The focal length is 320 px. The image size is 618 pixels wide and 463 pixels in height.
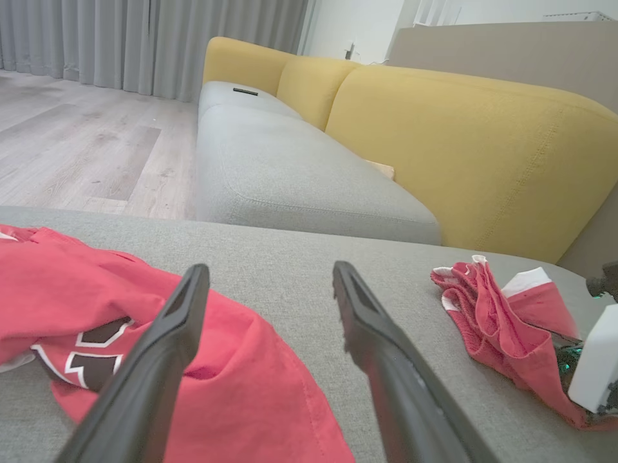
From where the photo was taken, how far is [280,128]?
3.742ft

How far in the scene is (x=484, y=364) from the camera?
0.953 feet

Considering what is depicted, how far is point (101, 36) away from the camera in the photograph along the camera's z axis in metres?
2.82

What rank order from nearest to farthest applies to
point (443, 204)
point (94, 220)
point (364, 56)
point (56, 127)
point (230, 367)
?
1. point (230, 367)
2. point (94, 220)
3. point (443, 204)
4. point (56, 127)
5. point (364, 56)

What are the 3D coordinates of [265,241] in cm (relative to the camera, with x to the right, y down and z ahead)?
(-5.6, 1.3, 40.6)

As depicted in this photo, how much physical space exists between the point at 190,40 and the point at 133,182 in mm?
2547

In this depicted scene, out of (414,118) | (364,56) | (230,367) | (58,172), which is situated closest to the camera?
(230,367)

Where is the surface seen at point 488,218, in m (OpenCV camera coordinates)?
(0.416, -0.028, 0.786)

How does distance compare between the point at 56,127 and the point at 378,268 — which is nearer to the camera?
the point at 378,268

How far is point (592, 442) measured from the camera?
255mm

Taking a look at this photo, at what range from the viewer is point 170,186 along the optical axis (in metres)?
1.34

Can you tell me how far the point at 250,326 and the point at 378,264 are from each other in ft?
0.81

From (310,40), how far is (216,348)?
3.44m

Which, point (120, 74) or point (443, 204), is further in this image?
point (120, 74)

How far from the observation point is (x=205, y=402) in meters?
0.15

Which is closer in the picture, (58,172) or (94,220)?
(94,220)

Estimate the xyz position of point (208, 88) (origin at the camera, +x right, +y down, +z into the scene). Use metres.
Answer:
(-0.701, -1.003, 2.162)

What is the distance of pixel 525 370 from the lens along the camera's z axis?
9.93 inches

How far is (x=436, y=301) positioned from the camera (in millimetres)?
369

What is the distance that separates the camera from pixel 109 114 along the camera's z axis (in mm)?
2147

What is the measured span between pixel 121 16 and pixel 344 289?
385.8 centimetres

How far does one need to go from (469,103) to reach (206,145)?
0.76 m
